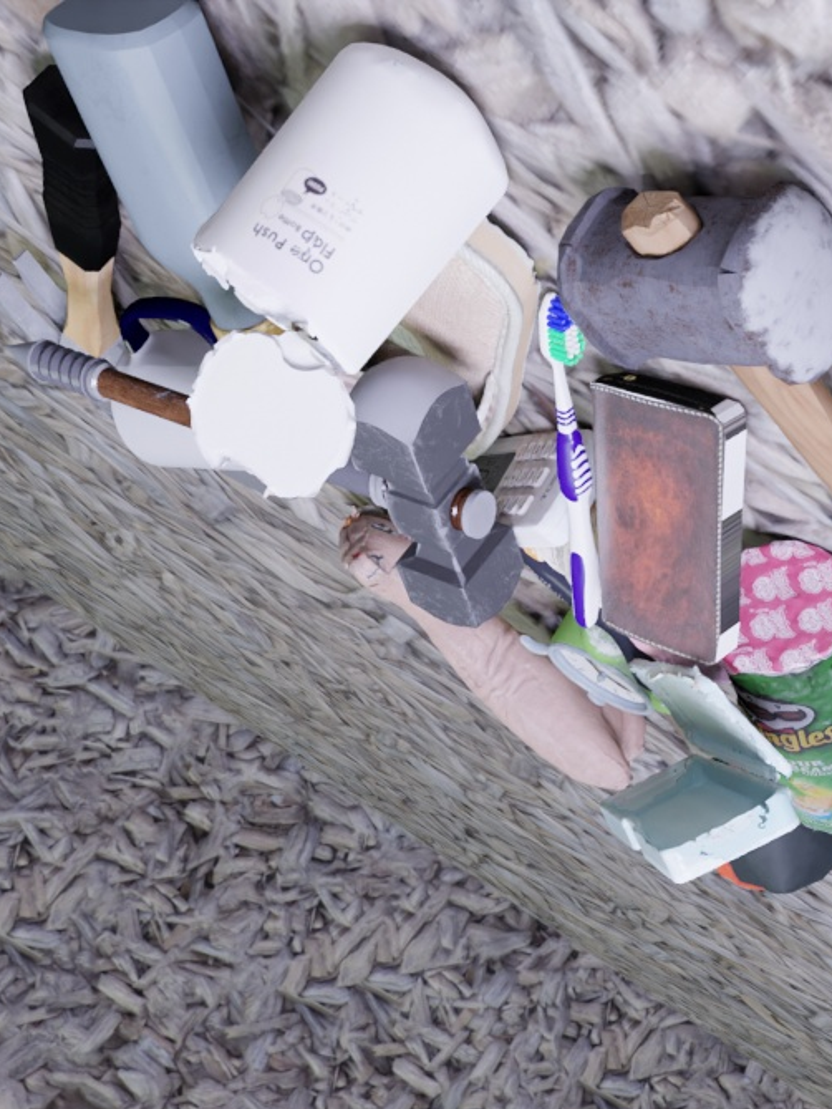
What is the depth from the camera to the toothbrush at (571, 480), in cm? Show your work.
Opposite edges: (554, 291), (594, 628)
True span parallel to the image plane ~ 15.5 cm
Span in pixels = sqrt((594 - 554)**2 + (628 - 291)**2) = 339 px
Focal length ~ 1520 px
Depth = focal length * true span / span in pixels = 1520 * 15.5 / 339 = 69.5 cm
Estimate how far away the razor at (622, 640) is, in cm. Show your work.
Opposite edges: (526, 566), (719, 683)
True span parallel to the image plane ~ 13.2 cm
Span in pixels = sqrt((719 - 526)**2 + (683 - 566)**2) = 226 px
Depth = focal length * true span / span in pixels = 1520 * 13.2 / 226 = 88.8 cm
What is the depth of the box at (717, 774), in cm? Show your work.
Opposite edges: (682, 666), (682, 884)
True span parallel to the image plane ~ 11.1 cm
Span in pixels = 884 - 666 = 218 px
Depth = focal length * true span / span in pixels = 1520 * 11.1 / 218 = 77.4 cm
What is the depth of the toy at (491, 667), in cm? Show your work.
Opposite edges: (337, 540), (632, 769)
True span parallel to the image plane ~ 26.2 cm
Span in pixels = sqrt((632 - 337)**2 + (769 - 540)**2) = 373 px
Depth = focal length * true span / span in pixels = 1520 * 26.2 / 373 = 106.8 cm
